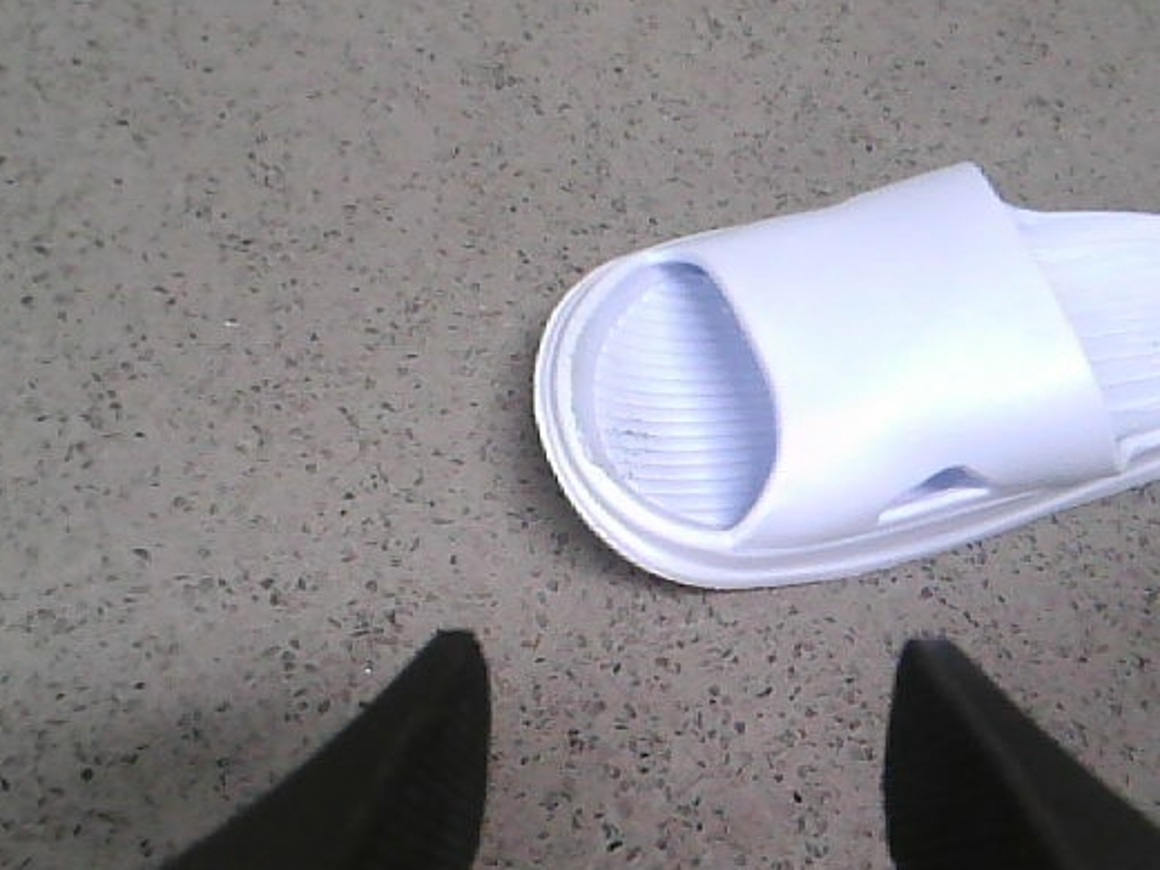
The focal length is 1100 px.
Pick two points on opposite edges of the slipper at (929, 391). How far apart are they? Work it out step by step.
True size ≈ 9.2 cm
Endpoints: (876, 191), (969, 541)
Size in the image = √((969 − 876)² + (541 − 191)²) = 362 px
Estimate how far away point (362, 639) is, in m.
0.24
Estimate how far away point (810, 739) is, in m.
0.25
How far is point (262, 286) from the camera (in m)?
0.27
